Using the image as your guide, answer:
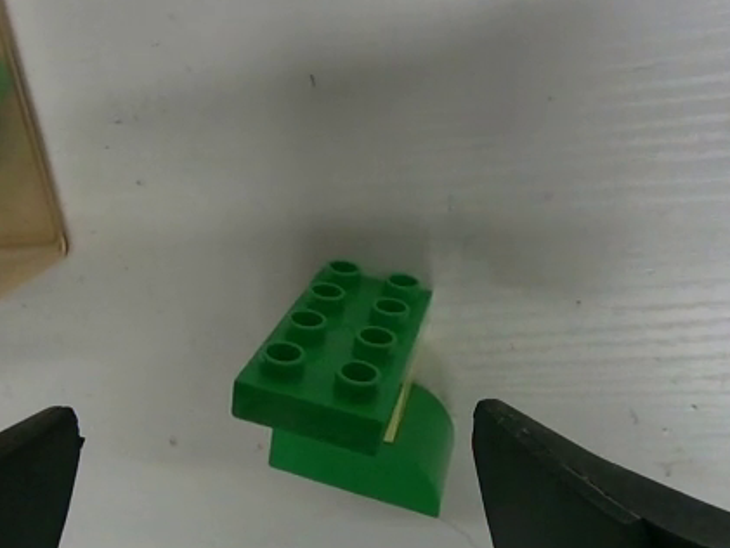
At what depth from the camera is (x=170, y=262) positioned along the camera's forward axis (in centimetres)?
20.2

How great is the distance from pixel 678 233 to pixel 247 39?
0.11 metres

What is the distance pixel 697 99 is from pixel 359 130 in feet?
0.25

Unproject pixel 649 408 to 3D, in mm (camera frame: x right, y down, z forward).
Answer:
(74, 36, 185)

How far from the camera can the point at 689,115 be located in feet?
0.52

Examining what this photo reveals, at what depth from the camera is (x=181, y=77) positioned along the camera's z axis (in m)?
0.18

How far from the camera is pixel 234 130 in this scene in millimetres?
183

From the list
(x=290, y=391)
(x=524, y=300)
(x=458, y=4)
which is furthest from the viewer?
(x=524, y=300)

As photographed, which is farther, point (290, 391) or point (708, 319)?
point (708, 319)

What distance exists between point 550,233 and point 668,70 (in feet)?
0.14

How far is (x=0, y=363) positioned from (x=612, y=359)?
7.98 inches

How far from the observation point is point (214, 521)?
238mm

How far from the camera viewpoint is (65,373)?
0.751 feet

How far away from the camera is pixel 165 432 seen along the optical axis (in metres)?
0.23

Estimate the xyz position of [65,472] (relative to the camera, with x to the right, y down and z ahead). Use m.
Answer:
(-0.061, 0.040, 0.131)

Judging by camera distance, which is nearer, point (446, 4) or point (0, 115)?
point (446, 4)

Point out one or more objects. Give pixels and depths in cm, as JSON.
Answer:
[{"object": "table", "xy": [607, 117], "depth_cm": 16.2}]

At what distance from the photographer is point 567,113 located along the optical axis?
16.4cm
